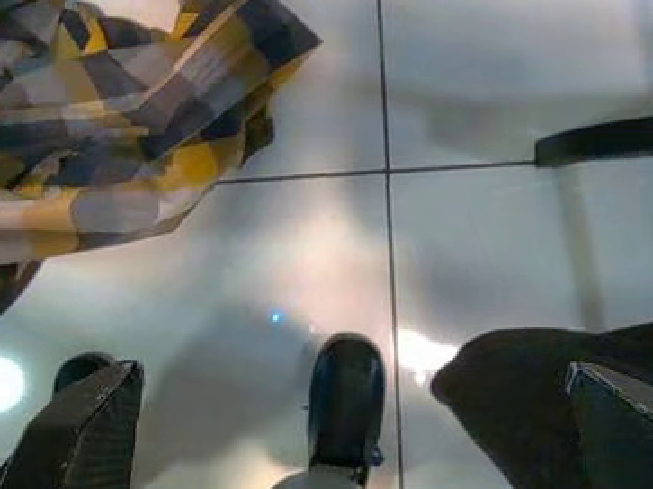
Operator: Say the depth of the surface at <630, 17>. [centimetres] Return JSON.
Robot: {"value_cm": 64.8}
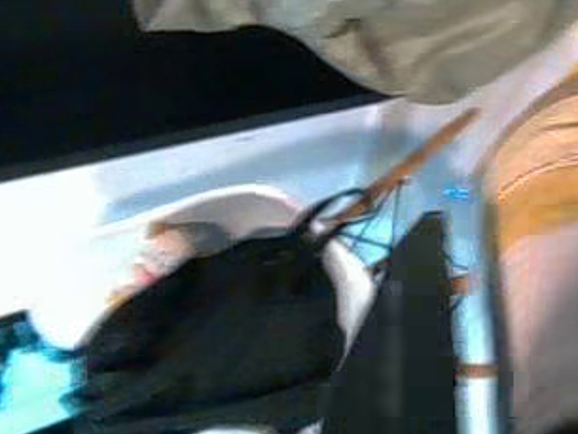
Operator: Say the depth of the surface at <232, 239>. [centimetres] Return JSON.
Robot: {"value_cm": 116.9}
